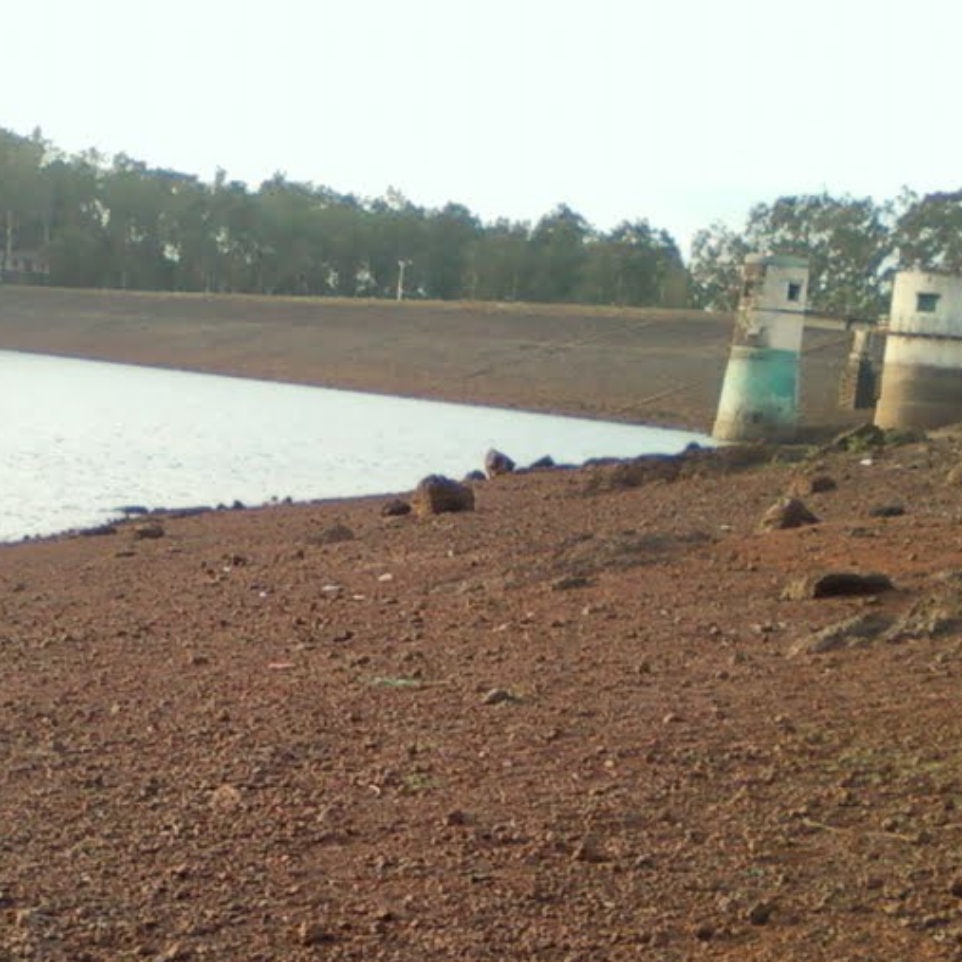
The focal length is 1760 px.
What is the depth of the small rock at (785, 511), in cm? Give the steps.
Opposite edges: (759, 524), (814, 511)
Real span ≈ 37.3 cm
Span in the image = √((814 - 759)² + (524 - 511)²) = 57 px
Depth = focal length · real span / span in the image = 1760 · 37.3 / 57 = 1151.7 cm
